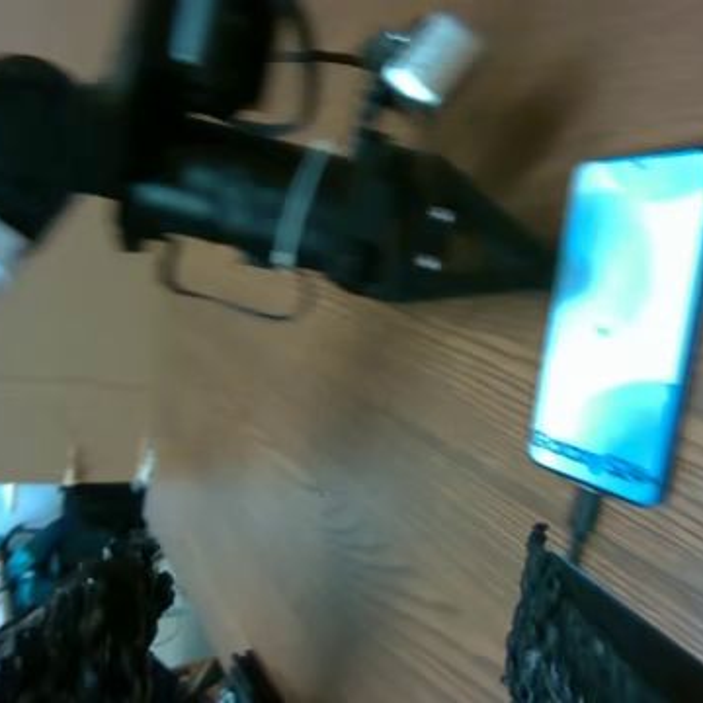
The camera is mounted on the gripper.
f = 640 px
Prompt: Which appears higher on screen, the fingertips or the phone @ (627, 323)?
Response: the phone @ (627, 323)

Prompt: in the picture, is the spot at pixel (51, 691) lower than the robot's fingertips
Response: yes

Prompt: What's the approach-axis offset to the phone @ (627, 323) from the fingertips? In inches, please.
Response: approximately 7.8 inches

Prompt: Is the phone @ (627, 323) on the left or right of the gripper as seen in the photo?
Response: right

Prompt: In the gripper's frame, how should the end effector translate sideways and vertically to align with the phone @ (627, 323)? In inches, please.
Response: 5.1 inches right, 1.5 inches down

